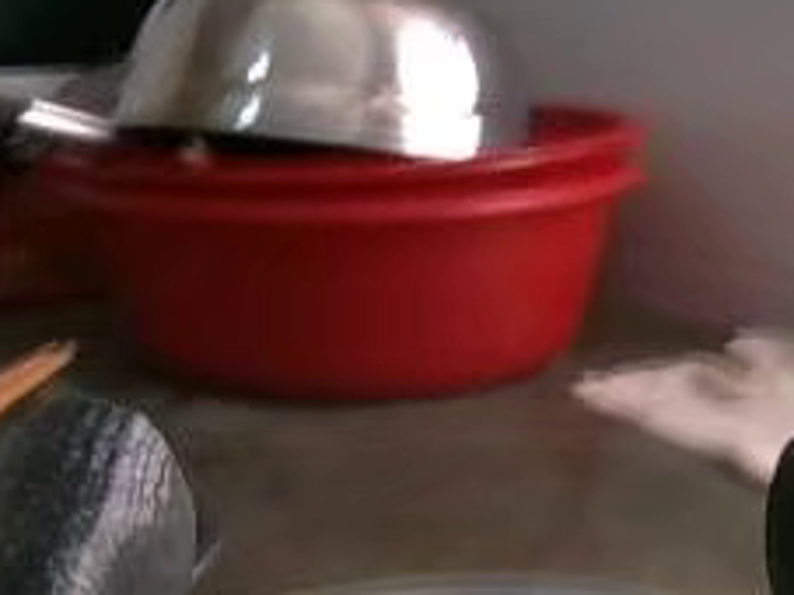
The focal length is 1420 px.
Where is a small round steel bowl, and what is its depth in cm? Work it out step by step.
Pixel: (309, 64)
Edges: (135, 47), (515, 85)
Span in the image = sqrt((515 - 135)^2 + (85 - 47)^2) = 382 px
Actual span: about 17.7 cm
Depth = focal length * actual span / span in the image = 1420 * 17.7 / 382 = 65.8 cm
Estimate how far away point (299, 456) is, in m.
0.553
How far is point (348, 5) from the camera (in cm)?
63.9
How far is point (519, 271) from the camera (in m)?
0.615
